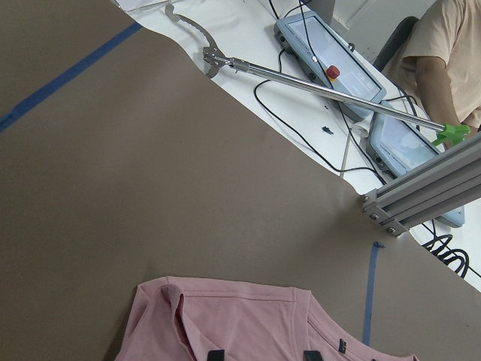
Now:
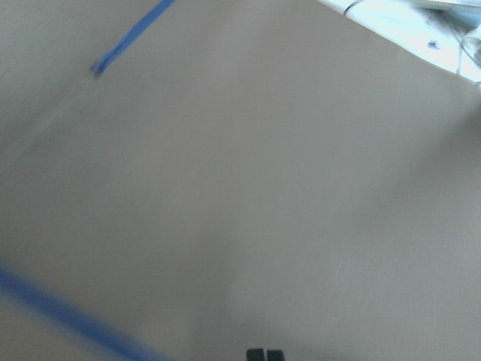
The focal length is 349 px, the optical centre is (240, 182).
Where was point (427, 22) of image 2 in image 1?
[325, 107]
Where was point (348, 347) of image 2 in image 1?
out of view
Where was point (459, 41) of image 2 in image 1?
[349, 128]
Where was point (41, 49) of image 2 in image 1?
out of view
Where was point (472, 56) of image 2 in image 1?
[358, 142]
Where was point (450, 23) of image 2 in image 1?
[343, 111]
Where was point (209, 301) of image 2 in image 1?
out of view
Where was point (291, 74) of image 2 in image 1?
[187, 166]
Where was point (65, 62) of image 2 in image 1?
out of view
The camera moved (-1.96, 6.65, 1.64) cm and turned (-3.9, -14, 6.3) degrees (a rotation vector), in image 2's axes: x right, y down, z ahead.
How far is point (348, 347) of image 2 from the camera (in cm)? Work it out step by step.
Match in image 1: out of view, so can't triangulate
Depth by eye: about 22.9 cm
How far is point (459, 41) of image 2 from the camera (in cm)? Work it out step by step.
Match in image 1: (349, 128)
Lens distortion: small
Without the rotation = (349, 128) rotated by (3.9, 14, -6.3) degrees = (446, 77)
Shift in y = 77 - 41 = 36 px
Pixels from centre = 77 - 182 = -105 px
Depth = (focal length * move down - pixels from centre * move ahead) / shift = (349 * 6.65 - (-105) * 1.64) / 36 = (2320.85 - (-172.2)) / 36 = 2493.05 / 36 = 69.3 cm
